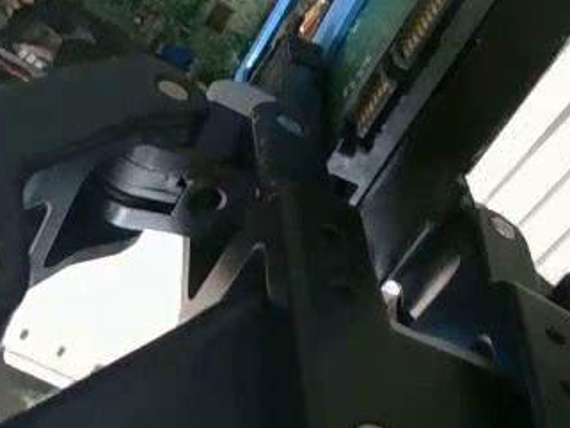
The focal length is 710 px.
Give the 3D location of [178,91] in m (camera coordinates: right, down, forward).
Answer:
(-0.017, -0.020, 0.114)

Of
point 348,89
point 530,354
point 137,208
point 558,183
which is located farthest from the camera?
point 558,183

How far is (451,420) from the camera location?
0.08 meters

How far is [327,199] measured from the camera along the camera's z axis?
9.7 cm

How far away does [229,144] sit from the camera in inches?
4.77

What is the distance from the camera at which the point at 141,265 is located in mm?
671

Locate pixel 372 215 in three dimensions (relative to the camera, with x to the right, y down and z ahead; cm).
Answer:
(1.6, 0.0, 13.1)

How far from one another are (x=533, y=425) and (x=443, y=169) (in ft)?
0.19

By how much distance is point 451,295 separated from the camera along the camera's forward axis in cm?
12.1

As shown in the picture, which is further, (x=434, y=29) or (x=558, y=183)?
(x=558, y=183)

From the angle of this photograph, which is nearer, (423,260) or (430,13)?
(430,13)

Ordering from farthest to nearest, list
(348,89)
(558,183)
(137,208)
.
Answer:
(558,183) > (348,89) > (137,208)

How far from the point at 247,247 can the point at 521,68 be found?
56 mm

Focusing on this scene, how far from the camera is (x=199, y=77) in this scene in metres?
0.53

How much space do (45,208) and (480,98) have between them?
7.2 centimetres

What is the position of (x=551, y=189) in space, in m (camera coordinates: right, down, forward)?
(0.229, -0.021, 0.596)

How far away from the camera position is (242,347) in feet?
0.26

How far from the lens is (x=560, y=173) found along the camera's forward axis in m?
0.59

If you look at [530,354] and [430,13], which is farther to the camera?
[430,13]

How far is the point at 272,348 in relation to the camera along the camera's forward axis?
79 millimetres

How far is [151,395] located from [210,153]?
0.184 ft

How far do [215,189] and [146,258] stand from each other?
0.57 metres

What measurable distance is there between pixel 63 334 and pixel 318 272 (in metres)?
0.69
